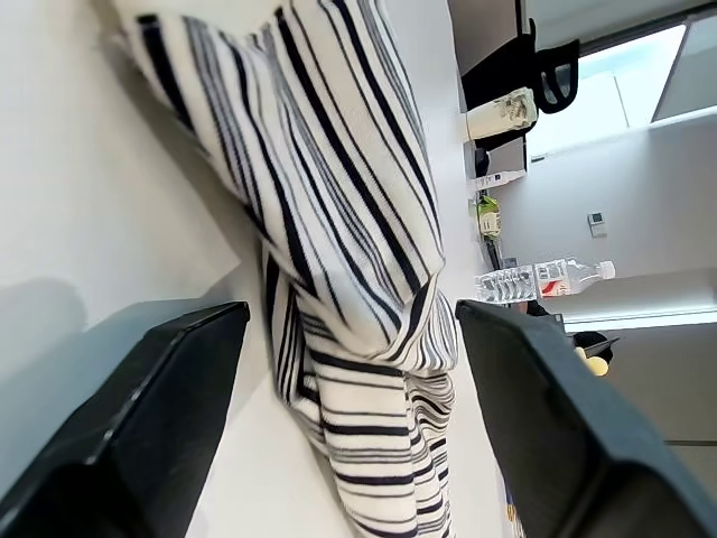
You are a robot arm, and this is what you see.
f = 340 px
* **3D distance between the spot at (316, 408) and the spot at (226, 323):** 0.057m
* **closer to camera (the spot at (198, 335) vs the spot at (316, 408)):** the spot at (198, 335)
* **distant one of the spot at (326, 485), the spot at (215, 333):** the spot at (326, 485)
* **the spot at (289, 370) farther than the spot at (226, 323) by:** 0.038m
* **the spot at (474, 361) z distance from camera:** 0.092m
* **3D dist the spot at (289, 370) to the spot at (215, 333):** 0.048m
